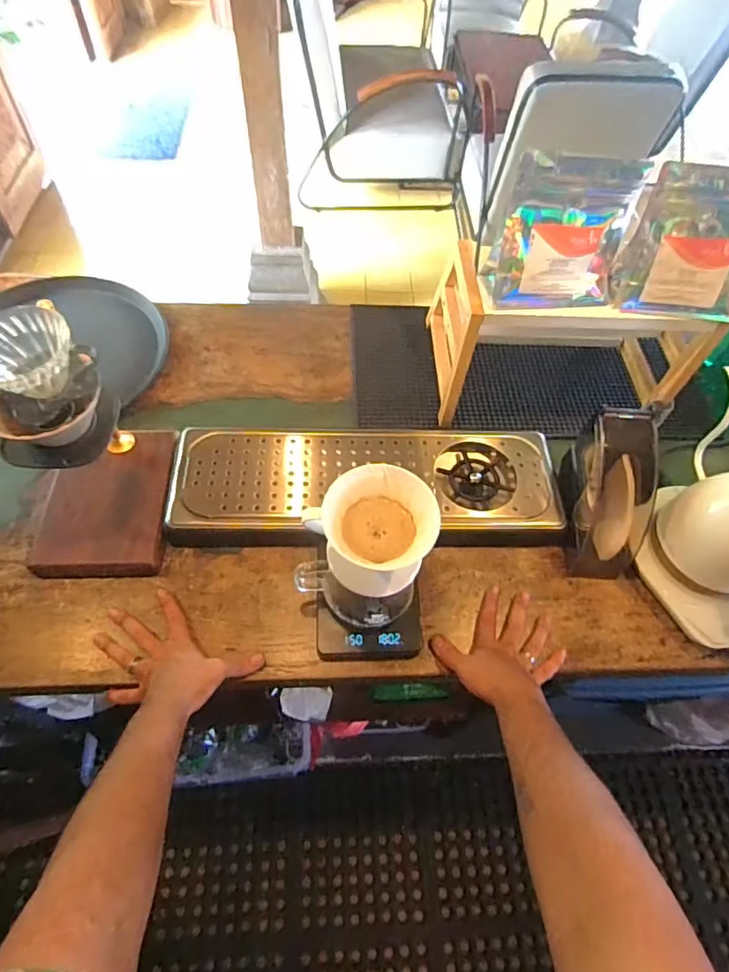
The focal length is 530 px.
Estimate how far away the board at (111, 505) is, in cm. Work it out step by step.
Edge pixels: (31, 542), (163, 542)
Physical size ≈ 17.9 cm
Size in pixels = 163 − 31 = 132 px
Depth = focal length × physical size ÷ size in pixels = 530 × 17.9 ÷ 132 = 71.9 cm
